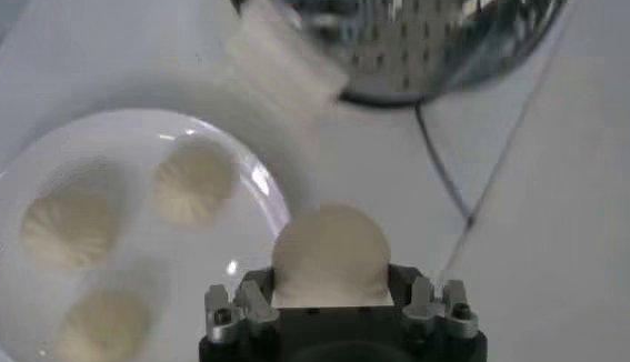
Measured from the camera, the point at <20, 242> is 36.9 centimeters away.
Depth comparison of the point at <556, 253> and the point at <140, 176>: the farther is the point at <556, 253>.
Seen from the camera, the point at <583, 187> lies at a depth of 59.9 centimeters.
From the viewpoint of this photo, the point at <619, 137> is 61.4 centimeters away.
The point at <609, 32> appears at a camera distance of 59.9 centimeters.
